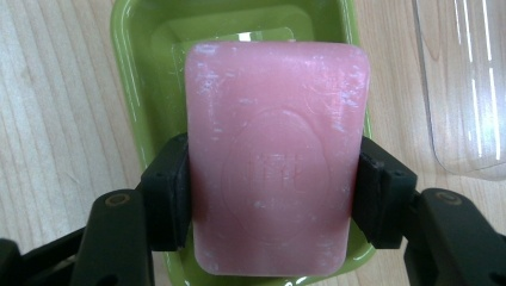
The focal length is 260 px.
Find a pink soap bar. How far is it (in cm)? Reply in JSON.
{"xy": [276, 93], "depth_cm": 6.3}
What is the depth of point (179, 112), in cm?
11.4
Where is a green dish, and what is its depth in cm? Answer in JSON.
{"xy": [159, 26], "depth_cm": 10.0}
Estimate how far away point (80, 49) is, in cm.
12.0
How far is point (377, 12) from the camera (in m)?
0.143
